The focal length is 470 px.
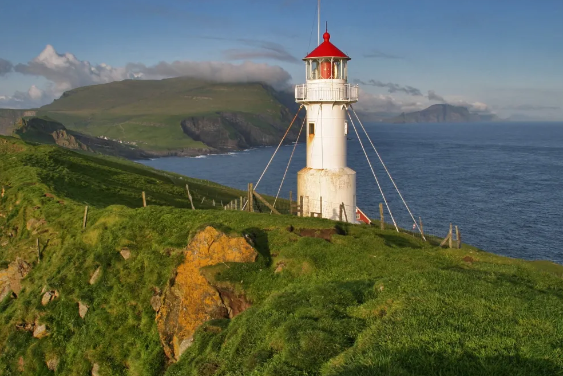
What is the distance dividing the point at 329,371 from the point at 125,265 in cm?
1534

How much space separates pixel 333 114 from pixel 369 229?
8.83m

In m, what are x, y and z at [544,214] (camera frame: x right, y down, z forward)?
(41.86, 4.14, 76.23)

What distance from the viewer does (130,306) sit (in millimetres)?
20939

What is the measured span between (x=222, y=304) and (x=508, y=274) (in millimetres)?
10299

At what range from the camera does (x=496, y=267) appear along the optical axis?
675 inches

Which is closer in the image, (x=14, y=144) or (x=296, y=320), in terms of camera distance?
(x=296, y=320)

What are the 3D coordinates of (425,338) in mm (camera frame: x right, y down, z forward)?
(3135, 3263, 10366)

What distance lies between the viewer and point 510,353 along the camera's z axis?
980cm

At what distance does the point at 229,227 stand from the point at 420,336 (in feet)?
38.5

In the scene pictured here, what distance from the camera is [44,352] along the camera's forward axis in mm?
21518

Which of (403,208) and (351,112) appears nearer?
(351,112)

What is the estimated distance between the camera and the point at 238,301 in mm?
17654

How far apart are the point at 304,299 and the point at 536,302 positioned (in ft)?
20.8

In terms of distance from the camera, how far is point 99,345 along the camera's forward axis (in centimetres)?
2023

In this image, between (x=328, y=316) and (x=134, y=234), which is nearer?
(x=328, y=316)

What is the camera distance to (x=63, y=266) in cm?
2450

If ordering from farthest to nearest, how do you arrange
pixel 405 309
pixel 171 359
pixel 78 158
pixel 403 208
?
pixel 403 208
pixel 78 158
pixel 171 359
pixel 405 309

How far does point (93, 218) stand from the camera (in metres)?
27.1

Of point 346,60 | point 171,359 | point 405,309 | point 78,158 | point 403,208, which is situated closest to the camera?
point 405,309

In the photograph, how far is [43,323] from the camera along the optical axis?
22.5m

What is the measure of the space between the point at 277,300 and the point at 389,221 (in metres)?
58.6

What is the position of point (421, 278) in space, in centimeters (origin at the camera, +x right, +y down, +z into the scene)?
(428, 277, 1457)
